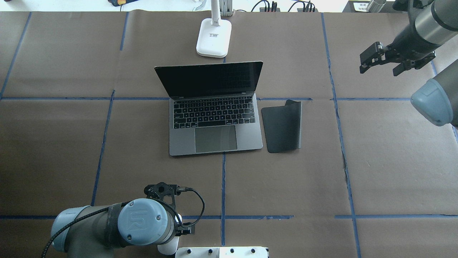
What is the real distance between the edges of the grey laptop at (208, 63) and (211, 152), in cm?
33.7
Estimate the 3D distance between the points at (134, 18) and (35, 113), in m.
0.508
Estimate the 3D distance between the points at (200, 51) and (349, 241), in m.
0.809
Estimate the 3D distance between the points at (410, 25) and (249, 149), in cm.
52.0
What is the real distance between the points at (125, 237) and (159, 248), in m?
0.340
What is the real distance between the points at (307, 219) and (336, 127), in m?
0.328
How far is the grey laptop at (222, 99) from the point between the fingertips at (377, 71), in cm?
47.6
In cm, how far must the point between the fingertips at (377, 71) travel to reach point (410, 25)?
16.3
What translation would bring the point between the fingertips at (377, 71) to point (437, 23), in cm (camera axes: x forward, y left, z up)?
-21.0, 1.6, 3.9
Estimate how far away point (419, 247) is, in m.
0.735
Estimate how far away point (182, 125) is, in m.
0.853
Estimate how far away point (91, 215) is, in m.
0.442
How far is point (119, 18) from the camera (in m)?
1.024
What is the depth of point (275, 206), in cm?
76.7
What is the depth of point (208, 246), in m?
0.722
